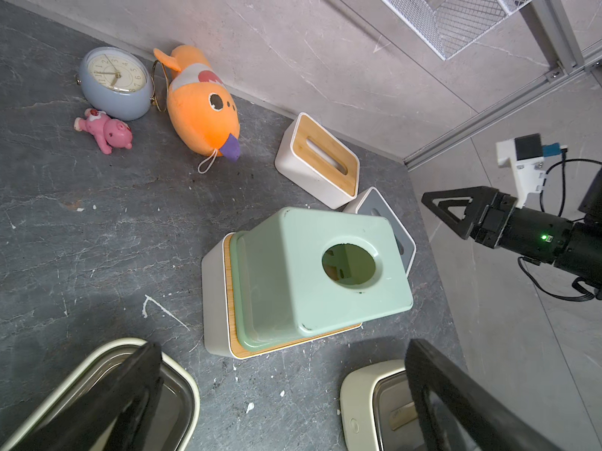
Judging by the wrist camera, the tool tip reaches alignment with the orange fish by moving up.
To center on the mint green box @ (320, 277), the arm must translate right.
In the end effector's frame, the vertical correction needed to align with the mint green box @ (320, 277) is 2.4in down.
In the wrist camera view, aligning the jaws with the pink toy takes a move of 9.1in to the left and 1.3in up.
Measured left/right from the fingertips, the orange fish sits 4.6in to the left.
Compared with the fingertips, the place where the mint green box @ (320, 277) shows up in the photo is higher.
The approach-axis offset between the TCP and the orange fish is 12.3in.
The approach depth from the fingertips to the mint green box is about 4.6in.
